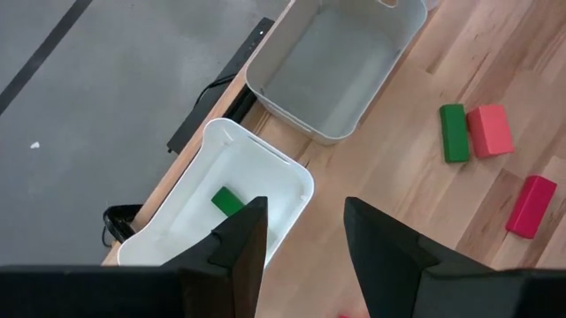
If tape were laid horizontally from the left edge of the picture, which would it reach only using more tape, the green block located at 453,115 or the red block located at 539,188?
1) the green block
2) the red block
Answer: 2) the red block
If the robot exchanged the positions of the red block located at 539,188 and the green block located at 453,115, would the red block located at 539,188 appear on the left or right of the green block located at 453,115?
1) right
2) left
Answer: 2) left
